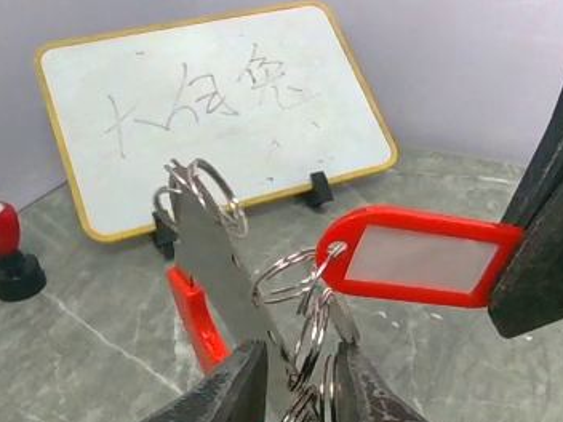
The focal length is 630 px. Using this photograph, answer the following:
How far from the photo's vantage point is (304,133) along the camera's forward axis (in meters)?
0.612

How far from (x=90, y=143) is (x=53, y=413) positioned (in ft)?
0.841

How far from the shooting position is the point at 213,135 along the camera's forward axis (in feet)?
1.961

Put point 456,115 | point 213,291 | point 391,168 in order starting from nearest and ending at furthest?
point 213,291
point 391,168
point 456,115

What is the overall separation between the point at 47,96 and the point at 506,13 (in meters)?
0.449

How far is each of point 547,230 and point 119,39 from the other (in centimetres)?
57.9

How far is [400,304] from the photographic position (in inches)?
18.37

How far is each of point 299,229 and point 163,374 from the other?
198 mm

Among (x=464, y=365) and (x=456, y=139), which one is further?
(x=456, y=139)

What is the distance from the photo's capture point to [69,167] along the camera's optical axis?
562 mm

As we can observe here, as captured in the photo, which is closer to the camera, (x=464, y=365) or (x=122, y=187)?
(x=464, y=365)

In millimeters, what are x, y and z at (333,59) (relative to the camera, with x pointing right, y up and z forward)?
(54, 153, 657)

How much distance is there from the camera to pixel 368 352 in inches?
16.77

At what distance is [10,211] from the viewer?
497 mm

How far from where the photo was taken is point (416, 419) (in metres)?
0.091

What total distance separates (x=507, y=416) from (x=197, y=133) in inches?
14.64

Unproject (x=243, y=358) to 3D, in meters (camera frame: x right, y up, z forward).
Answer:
(-0.008, -0.032, 0.135)

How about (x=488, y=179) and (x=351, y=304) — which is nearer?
(x=351, y=304)

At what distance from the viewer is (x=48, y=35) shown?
66.5 cm

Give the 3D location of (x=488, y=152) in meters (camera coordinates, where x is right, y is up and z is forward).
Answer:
(0.238, 0.067, 0.716)

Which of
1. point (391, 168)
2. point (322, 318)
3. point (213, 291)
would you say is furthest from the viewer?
point (391, 168)

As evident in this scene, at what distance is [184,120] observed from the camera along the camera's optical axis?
601 millimetres

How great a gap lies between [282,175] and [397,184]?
0.399 ft
